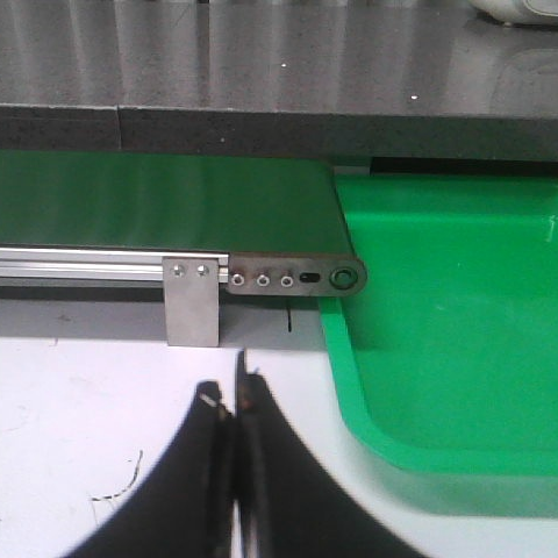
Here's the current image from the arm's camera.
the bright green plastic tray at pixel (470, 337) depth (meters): 0.38
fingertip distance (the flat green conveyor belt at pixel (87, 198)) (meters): 0.31
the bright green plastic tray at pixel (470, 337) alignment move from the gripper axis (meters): right: 0.16, down: 0.11
